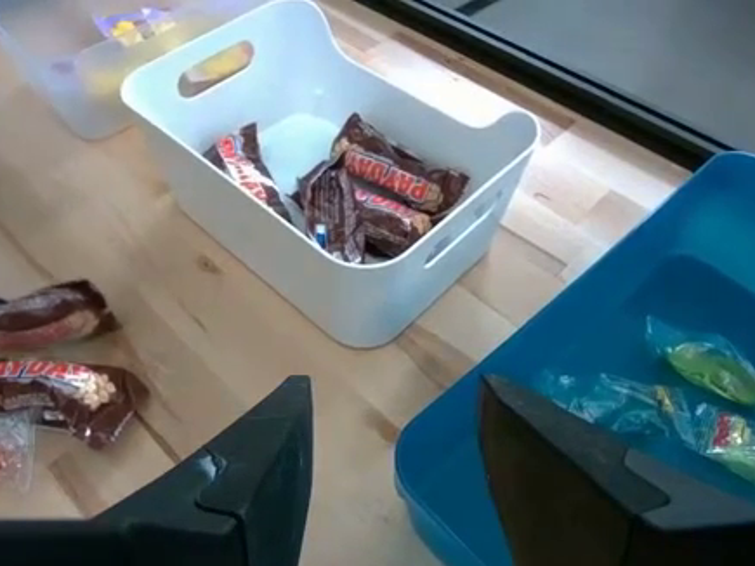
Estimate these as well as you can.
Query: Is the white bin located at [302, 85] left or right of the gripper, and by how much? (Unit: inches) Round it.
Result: Maybe 2 in left.
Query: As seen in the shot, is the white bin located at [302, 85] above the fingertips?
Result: Yes.
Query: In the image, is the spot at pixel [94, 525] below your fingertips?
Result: Yes.
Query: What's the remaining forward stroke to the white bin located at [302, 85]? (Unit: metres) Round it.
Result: 0.32 m more.
